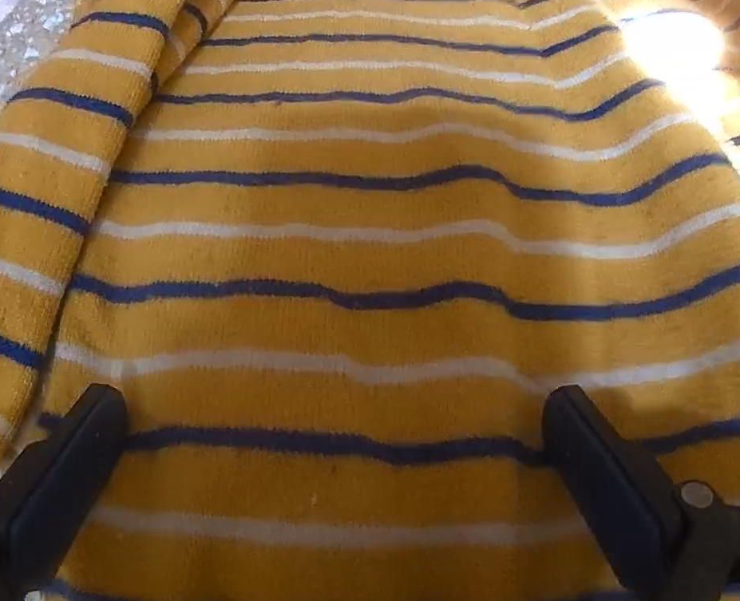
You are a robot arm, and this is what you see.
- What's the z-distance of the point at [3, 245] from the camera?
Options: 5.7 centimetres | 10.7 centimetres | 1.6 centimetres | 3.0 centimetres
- 10.7 centimetres
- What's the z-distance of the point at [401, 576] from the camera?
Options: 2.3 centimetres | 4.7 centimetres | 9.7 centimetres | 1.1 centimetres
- 9.7 centimetres
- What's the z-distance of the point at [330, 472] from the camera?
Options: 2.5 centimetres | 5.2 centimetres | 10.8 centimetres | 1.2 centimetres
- 10.8 centimetres
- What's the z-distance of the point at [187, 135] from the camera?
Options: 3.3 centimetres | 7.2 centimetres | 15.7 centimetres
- 15.7 centimetres
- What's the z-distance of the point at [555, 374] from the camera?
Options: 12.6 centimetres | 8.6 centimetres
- 12.6 centimetres
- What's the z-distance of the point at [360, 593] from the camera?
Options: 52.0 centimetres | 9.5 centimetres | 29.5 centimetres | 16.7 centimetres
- 9.5 centimetres
